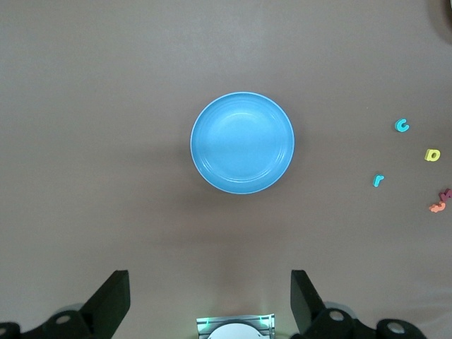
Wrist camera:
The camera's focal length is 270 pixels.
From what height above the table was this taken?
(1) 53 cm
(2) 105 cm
1
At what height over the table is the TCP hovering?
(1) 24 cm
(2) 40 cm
2
